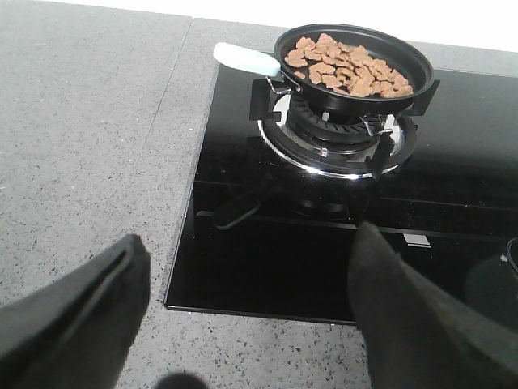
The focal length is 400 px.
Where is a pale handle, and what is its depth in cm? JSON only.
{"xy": [236, 57], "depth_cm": 32.9}
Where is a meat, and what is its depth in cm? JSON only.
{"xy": [346, 68], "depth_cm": 43.0}
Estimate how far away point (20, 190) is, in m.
0.37
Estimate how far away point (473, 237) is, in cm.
37.2
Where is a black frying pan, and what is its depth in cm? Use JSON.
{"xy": [401, 56], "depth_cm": 45.4}
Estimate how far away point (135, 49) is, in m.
0.57
